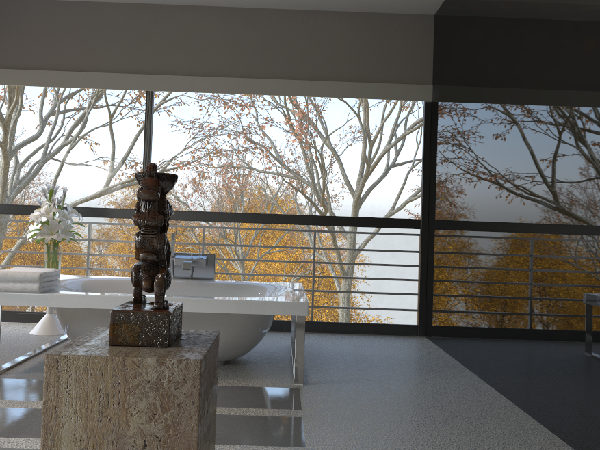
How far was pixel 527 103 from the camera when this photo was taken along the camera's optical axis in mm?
3405

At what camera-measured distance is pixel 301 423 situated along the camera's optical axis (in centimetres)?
299

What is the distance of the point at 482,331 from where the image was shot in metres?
4.06

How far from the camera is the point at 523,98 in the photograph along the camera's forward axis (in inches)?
137

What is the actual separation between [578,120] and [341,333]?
331 centimetres

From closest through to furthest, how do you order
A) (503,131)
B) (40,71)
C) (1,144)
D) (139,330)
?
(139,330)
(503,131)
(40,71)
(1,144)

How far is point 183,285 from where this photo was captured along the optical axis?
483 cm

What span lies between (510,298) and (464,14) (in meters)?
2.32

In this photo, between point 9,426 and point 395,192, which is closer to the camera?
point 9,426

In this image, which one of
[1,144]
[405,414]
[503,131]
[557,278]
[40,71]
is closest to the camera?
[557,278]

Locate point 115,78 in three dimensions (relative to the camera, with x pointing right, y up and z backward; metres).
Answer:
(-1.71, 1.36, -5.55)

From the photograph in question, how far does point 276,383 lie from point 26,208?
3.20 m

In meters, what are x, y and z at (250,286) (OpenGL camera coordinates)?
(-0.39, -0.49, -4.83)

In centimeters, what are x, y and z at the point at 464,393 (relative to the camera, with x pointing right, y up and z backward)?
(98, -101, -368)

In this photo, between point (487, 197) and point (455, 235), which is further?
point (455, 235)

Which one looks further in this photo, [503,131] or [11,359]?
[11,359]

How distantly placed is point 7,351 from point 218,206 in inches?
1281

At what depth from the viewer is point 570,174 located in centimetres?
288

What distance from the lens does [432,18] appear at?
565 cm

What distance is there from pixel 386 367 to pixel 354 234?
1442 centimetres

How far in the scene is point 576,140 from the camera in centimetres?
283

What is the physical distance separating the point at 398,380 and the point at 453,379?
14.9 inches

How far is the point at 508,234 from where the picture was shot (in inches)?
143
